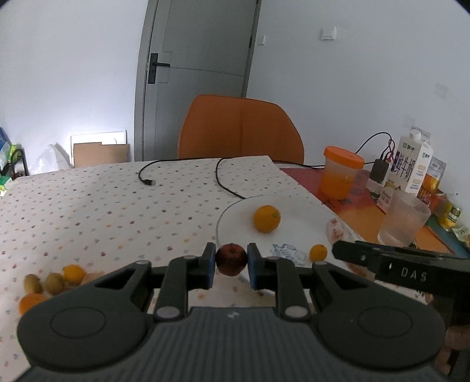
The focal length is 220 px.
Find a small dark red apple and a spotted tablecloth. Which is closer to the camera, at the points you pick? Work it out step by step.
Small dark red apple: pixel (231, 259), depth ≈ 13.2 cm
Spotted tablecloth: pixel (97, 212), depth ≈ 29.7 cm
Comparison: 13.2 < 29.7
Answer: small dark red apple
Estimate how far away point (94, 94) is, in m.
1.199
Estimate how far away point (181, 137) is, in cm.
62.8
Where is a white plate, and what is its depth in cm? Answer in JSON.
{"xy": [300, 212], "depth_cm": 34.1}
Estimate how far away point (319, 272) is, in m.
0.087
